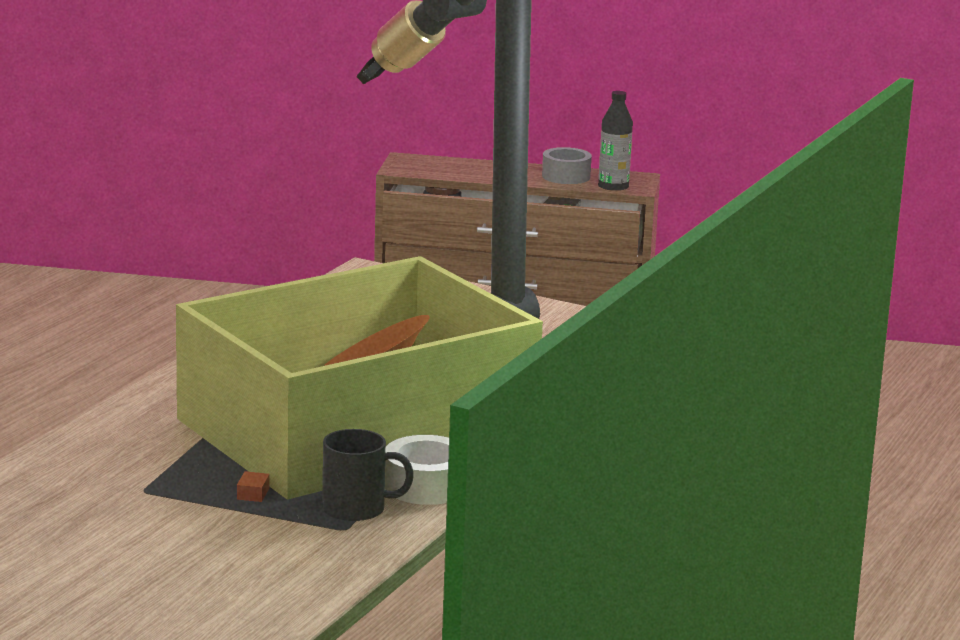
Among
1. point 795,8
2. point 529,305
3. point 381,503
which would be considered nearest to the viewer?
point 381,503

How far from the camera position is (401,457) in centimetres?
296.4

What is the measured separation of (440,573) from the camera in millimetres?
4572

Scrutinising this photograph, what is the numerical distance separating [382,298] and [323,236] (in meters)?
2.613

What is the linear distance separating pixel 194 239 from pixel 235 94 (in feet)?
1.343

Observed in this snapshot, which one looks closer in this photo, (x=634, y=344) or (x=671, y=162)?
(x=634, y=344)

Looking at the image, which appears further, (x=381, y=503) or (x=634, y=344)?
(x=381, y=503)

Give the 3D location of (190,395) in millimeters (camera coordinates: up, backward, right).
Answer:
(-103, -3192, -396)

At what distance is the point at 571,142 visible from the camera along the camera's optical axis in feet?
18.953

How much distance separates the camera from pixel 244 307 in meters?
3.232

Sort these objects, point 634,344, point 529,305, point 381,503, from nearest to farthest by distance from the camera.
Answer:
point 634,344, point 381,503, point 529,305

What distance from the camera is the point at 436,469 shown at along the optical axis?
9.850 feet

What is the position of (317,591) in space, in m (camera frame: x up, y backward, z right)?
(-0.324, -2.785, -0.194)

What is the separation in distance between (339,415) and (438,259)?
183.7 centimetres

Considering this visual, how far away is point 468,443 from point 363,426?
857 mm

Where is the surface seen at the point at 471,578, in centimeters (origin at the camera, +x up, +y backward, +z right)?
(-25.1, -227.2, -0.8)

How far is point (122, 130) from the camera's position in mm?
5938

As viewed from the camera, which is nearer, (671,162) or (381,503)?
(381,503)

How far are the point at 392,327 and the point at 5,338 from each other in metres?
2.513

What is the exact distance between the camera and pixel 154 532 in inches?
114.75

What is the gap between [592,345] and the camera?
2.439 metres

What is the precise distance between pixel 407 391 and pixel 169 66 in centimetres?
296.1

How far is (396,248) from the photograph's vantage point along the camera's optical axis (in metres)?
4.842
